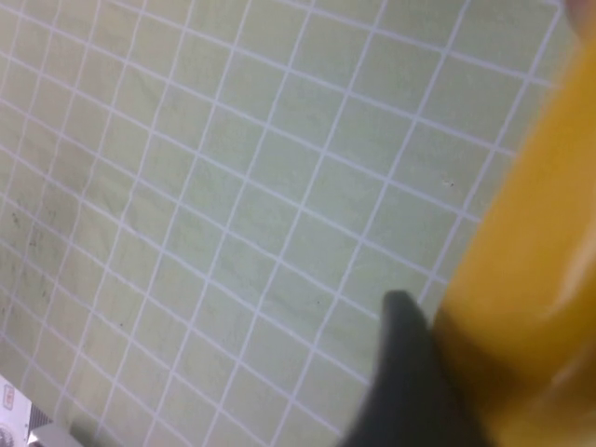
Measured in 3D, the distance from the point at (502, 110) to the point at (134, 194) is 29.7 centimetres.
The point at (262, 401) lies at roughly 40.7 centimetres from the camera.
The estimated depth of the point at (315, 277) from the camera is 38.9 centimetres.
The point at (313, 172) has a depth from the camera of 39.3 centimetres.
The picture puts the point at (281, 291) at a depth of 40.2 centimetres.
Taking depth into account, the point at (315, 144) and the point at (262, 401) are 18.7 centimetres apart.
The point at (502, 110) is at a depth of 33.2 centimetres.
